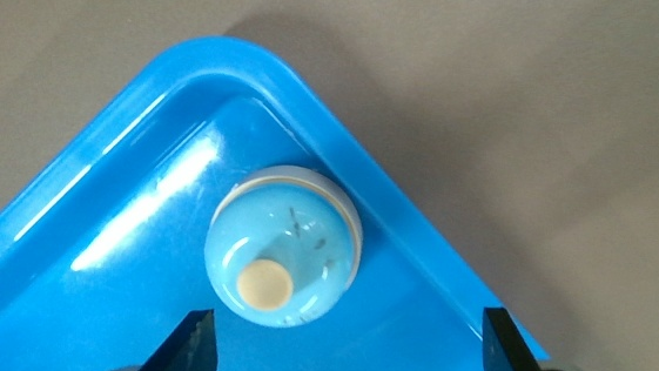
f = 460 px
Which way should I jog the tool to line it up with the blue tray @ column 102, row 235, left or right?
left
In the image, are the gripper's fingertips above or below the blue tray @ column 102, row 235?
below
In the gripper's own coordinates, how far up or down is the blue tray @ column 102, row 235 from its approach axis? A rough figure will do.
0.02 metres up
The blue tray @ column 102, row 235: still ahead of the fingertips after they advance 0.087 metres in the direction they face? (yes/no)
no
